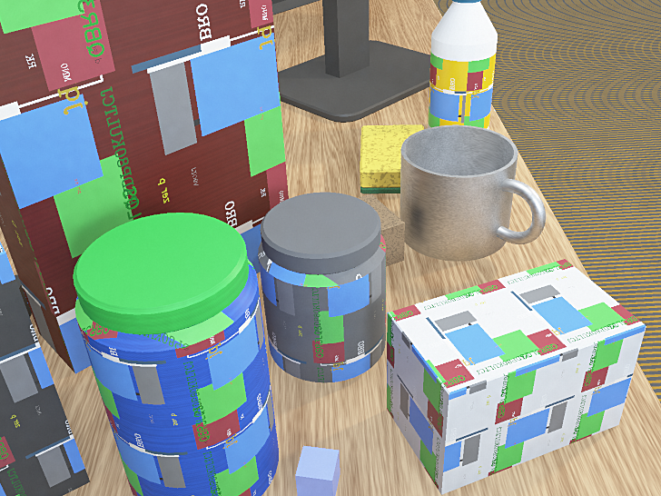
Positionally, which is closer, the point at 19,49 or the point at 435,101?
the point at 19,49

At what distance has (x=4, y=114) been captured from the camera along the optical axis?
0.373m

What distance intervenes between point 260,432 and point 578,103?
219.2cm

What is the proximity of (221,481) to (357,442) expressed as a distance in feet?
0.314

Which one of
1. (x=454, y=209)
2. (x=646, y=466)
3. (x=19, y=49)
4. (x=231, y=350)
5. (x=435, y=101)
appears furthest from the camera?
(x=435, y=101)

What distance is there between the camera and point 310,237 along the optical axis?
415mm

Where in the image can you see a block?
(318, 474)

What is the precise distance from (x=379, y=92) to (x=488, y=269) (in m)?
0.350

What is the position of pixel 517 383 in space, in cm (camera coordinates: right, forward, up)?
(9.6, 36.0, -6.9)

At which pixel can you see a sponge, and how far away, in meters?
[382, 157], 0.663 meters

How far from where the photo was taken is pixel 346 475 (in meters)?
0.401

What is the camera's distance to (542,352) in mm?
363

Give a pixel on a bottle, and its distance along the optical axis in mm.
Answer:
(462, 61), 673 mm

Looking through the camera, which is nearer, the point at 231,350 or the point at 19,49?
the point at 231,350

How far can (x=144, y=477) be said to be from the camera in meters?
0.355

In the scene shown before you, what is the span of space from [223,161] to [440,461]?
24.9cm

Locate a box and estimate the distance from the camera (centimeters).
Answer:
[508, 371], 35.3 centimeters

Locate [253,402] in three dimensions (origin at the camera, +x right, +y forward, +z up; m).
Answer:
(-0.038, 0.349, -0.077)

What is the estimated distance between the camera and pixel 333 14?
2.738 feet

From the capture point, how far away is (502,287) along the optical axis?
0.408 meters

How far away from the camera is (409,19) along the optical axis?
3.583 feet
